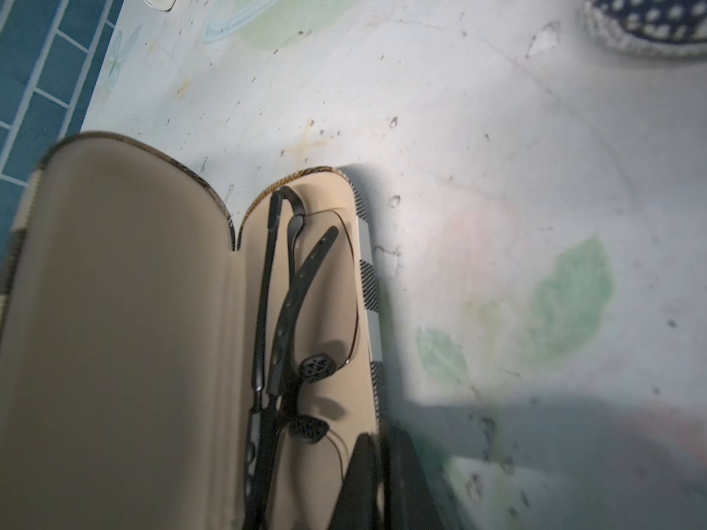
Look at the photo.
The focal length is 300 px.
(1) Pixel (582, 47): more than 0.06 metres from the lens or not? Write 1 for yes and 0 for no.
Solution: 1
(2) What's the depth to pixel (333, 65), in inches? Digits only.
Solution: 6.5
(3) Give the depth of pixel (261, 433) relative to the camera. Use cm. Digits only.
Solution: 11.3
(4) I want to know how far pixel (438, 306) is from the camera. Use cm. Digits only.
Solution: 10.0
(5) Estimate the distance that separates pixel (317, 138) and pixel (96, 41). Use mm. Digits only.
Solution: 557
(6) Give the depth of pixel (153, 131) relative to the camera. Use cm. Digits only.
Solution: 28.8
